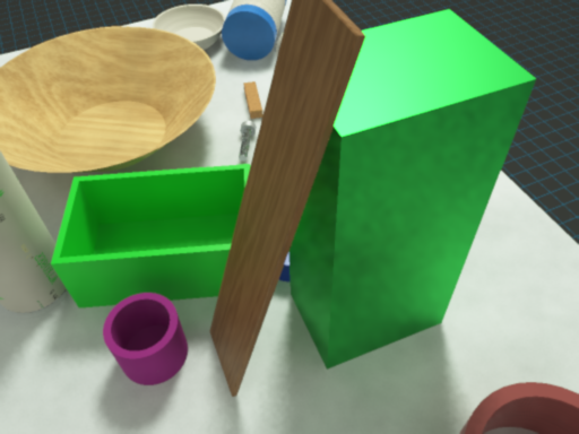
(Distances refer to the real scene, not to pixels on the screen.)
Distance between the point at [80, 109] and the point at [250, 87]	7 inches
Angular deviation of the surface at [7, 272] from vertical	0 deg
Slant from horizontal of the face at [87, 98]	43 deg
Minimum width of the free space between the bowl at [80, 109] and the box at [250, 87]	2 inches
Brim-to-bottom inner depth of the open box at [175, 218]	2 inches
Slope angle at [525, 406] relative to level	90 deg
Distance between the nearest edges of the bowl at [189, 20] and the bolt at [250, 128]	6 inches
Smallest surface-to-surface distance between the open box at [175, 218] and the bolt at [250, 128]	2 inches
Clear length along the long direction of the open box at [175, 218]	5 inches
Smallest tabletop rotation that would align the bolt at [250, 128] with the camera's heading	6 deg
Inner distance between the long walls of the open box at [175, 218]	3 inches
